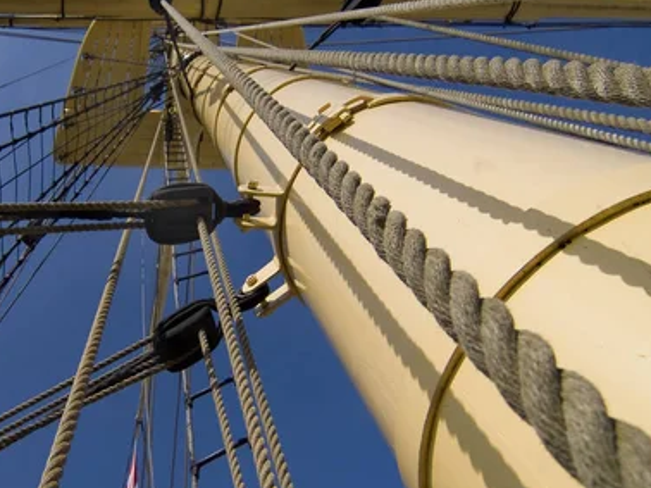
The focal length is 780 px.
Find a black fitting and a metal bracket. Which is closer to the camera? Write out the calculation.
Black fitting: at (192, 212), depth ≈ 243.4 cm
Metal bracket: at (336, 116), depth ≈ 196.4 cm
Compare the depths: 196.4 < 243.4
Closer to the camera: metal bracket
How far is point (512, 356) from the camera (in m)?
0.94
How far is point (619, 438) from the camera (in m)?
0.83
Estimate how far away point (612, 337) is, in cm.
103.4
